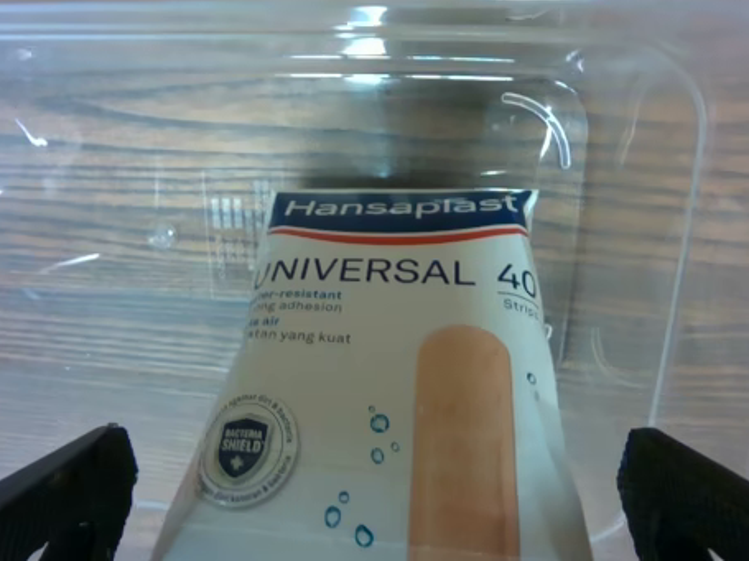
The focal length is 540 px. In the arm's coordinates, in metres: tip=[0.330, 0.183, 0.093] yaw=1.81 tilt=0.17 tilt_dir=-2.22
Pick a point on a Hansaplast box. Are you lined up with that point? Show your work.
Hansaplast box: at (390, 347)
Going straight down, the gripper lands at: (370, 444)
Error right in the image ≈ 0.001 m
Error up in the image ≈ 0.010 m
Image right, in the arm's axes = (cos(yaw), sin(yaw)) = (cos(1.81), sin(1.81)) = (-0.237, 0.972)
Image up, in the arm's axes = (-sin(yaw), cos(yaw)) = (-0.972, -0.237)
Move = error right × image right + error up × image up = 0.001 × (-0.237, 0.972) + 0.010 × (-0.972, -0.237) = (-0.010, -0.001) m
New position = tip + move = (0.330, 0.183) + (-0.010, -0.001) = (0.320, 0.182) m
Length of the move = √((-0.010)² + (-0.001)²) = 0.010 m
Lined up (within 0.02 m)? 0.010 < 0.02, so yes
